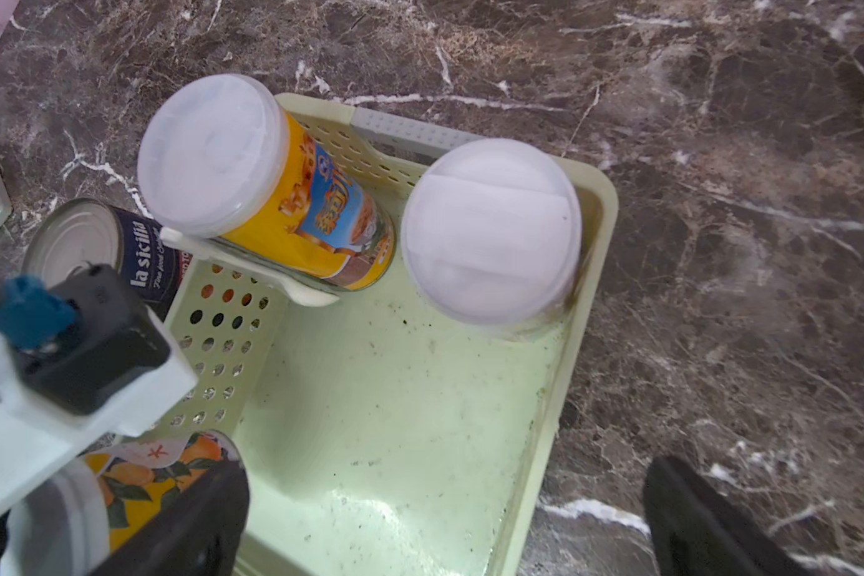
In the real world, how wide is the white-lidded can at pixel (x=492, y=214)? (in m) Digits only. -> 0.065
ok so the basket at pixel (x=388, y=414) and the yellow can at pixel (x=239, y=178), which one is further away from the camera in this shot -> basket
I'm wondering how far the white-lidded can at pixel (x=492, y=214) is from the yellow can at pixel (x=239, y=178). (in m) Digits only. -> 0.100
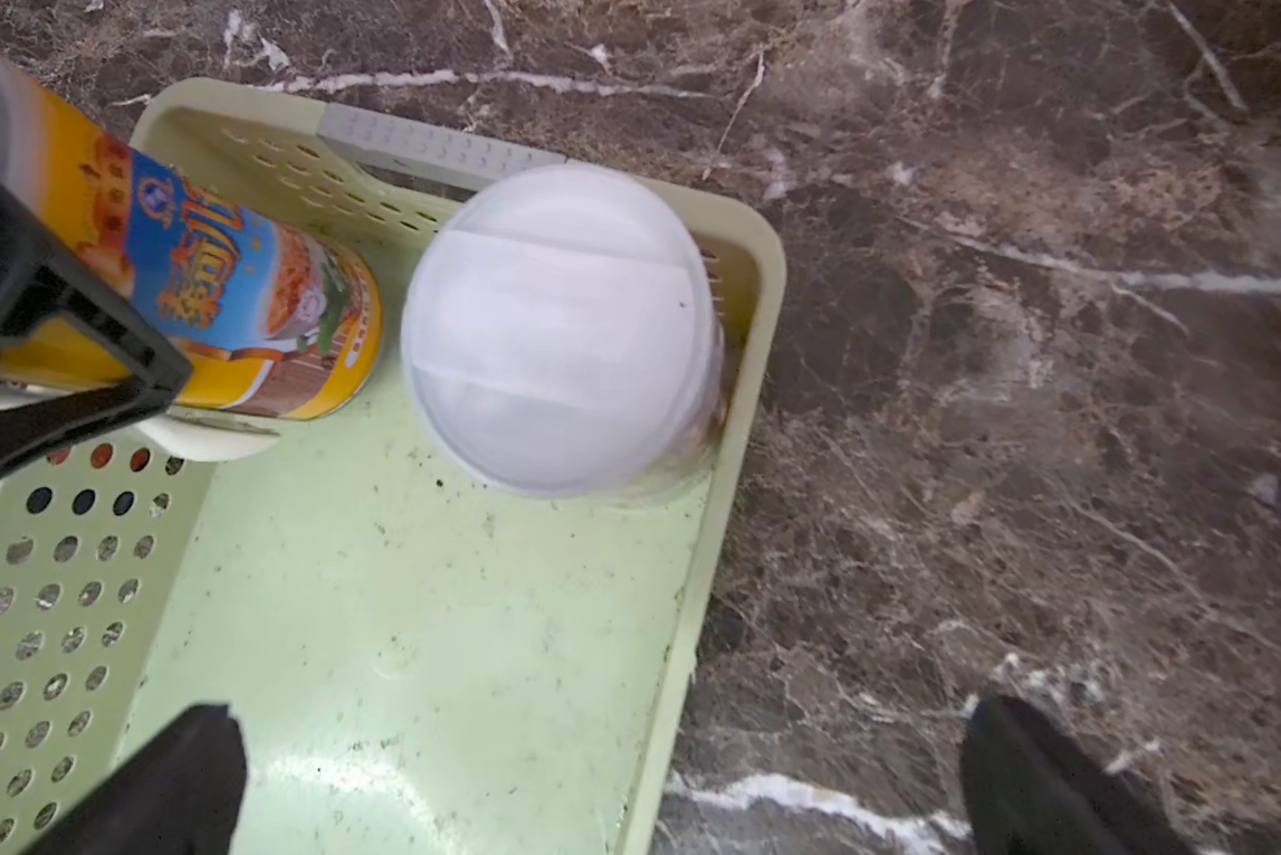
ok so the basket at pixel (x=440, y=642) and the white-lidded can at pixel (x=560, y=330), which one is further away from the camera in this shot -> basket
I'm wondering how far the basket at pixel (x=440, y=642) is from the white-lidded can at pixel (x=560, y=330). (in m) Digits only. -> 0.160
